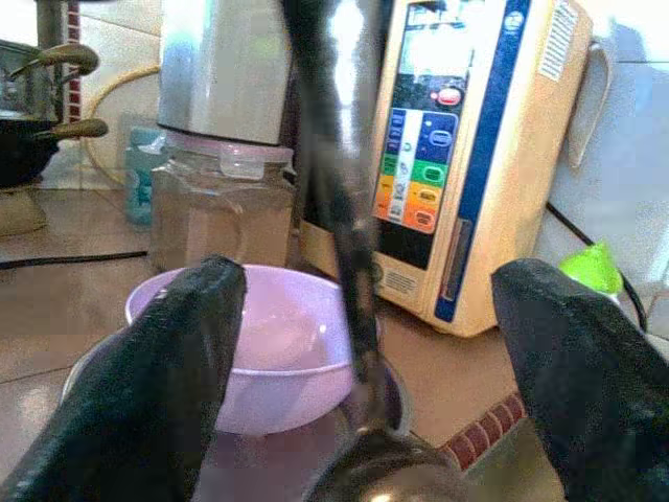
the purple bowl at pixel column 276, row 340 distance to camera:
28.3 cm
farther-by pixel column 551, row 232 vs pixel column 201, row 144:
7.6 cm
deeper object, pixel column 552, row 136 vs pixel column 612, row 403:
pixel column 552, row 136
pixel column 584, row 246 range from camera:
41.6 cm
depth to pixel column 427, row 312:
36.6 cm
